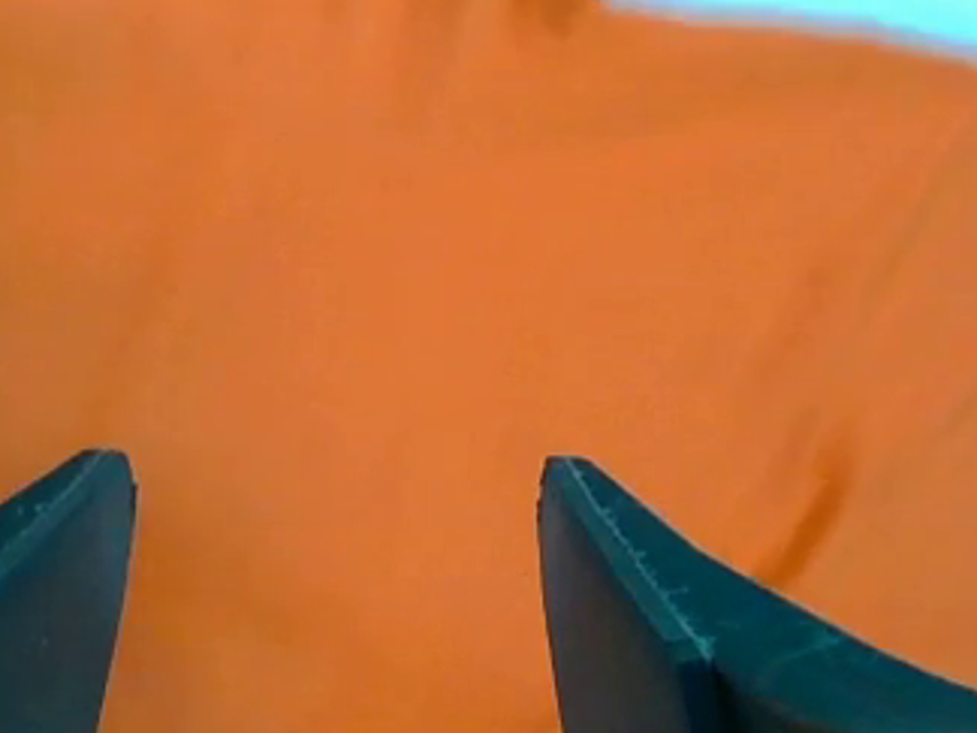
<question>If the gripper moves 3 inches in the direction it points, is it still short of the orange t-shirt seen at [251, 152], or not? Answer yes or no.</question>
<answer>yes</answer>
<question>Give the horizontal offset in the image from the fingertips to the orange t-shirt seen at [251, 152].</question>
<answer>left by 3.0 centimeters</answer>
